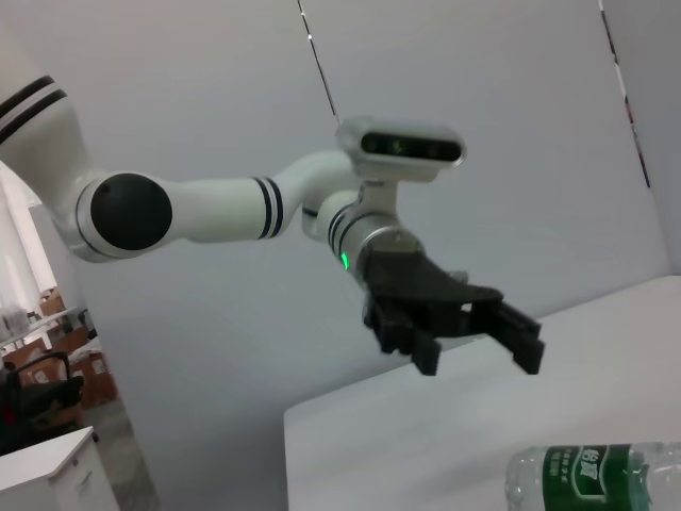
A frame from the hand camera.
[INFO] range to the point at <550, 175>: 0.941 metres
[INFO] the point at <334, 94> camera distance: 0.903 metres
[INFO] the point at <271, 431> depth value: 0.939 metres
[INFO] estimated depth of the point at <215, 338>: 0.921 metres
